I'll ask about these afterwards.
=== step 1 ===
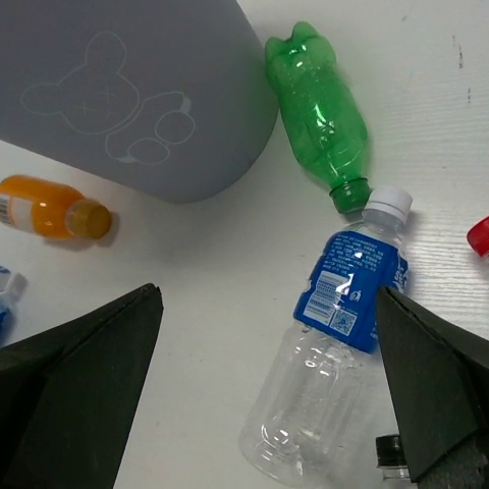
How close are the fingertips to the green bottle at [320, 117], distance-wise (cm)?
21.2 centimetres
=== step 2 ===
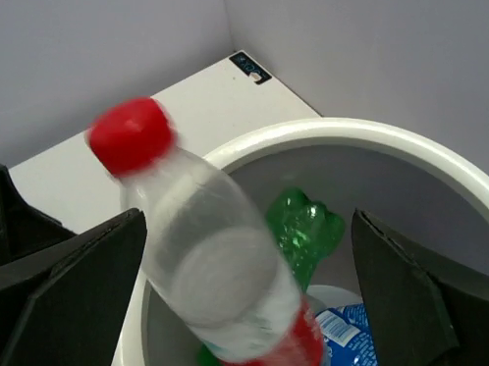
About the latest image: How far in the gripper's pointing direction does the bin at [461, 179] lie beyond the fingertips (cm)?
7.6 centimetres
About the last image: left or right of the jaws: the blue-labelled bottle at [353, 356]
right
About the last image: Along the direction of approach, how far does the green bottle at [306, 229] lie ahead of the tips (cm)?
8.0 centimetres
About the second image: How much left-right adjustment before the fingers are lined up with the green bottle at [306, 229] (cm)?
3.9 centimetres right
